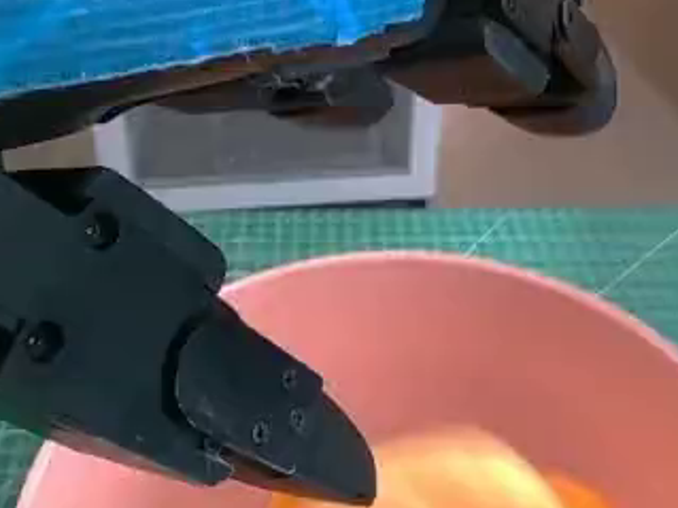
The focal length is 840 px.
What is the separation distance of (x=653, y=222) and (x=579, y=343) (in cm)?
23.8

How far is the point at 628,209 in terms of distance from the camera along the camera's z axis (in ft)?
1.590

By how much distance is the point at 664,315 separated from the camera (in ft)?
1.351

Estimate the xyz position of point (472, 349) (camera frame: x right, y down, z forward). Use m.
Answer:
(0.046, 0.033, 0.287)

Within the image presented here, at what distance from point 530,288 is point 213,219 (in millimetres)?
237

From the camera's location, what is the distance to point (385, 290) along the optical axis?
0.937 feet

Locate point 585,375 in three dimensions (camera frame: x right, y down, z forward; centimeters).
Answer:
(8.0, 3.9, 26.8)

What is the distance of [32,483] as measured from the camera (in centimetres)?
21.6

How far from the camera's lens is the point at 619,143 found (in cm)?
180.4

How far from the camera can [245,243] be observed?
45.4 cm

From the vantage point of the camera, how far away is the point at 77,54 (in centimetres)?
6.0

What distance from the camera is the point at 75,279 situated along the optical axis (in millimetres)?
85

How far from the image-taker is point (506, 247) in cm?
45.5

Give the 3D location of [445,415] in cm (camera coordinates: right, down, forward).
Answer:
(3.7, 5.6, 29.3)
